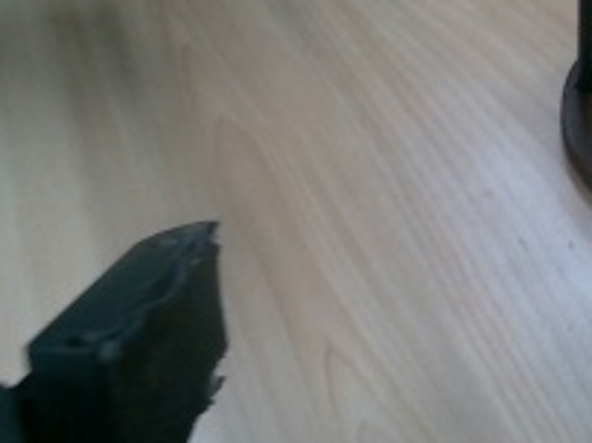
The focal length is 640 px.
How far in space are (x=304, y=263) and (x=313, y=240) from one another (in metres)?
0.011

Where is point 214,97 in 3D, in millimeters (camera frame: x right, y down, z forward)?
(-37, -59, 314)

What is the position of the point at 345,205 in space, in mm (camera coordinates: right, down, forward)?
(21, -7, 258)

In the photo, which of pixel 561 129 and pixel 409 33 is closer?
pixel 561 129

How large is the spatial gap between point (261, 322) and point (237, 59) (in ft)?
0.468

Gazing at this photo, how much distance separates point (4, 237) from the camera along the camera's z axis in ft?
1.019

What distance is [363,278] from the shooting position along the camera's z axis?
239 millimetres

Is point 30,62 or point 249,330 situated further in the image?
point 30,62

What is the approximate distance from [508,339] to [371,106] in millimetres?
122

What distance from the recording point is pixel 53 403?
68mm

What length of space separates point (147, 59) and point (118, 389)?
30.0 cm

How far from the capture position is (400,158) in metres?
0.260

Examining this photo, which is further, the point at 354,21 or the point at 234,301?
the point at 354,21

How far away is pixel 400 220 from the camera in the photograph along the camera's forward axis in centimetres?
24.5

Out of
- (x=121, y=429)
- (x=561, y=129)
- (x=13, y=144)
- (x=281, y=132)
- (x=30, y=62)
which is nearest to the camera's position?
(x=121, y=429)

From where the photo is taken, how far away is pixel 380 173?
0.853 ft

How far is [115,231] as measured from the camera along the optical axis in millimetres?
291

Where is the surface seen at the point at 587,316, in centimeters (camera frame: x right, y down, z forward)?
(9.9, 3.2, 20.2)

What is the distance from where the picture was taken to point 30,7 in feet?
1.318

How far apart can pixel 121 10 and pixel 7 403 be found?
340 mm

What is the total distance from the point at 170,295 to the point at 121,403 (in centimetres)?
1.5

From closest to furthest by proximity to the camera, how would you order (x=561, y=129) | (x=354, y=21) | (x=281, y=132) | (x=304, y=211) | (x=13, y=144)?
(x=561, y=129) → (x=304, y=211) → (x=281, y=132) → (x=354, y=21) → (x=13, y=144)

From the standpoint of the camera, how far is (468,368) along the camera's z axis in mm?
208
